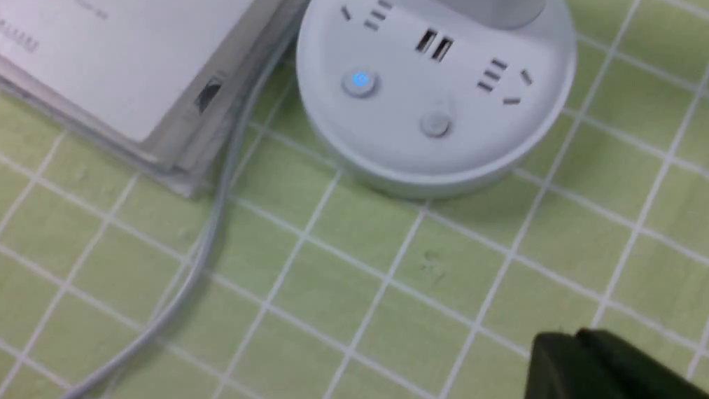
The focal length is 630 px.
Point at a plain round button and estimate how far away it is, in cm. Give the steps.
Location: (361, 80)
Edge pixels: (342, 83), (376, 83)
Size in the image = 376 - 342 = 34 px
Physical size ≈ 1.6 cm
Depth = focal length × physical size / size in the image = 630 × 1.6 / 34 = 29.6 cm
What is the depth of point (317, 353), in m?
0.306
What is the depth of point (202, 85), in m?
0.307
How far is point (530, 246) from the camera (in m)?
0.313
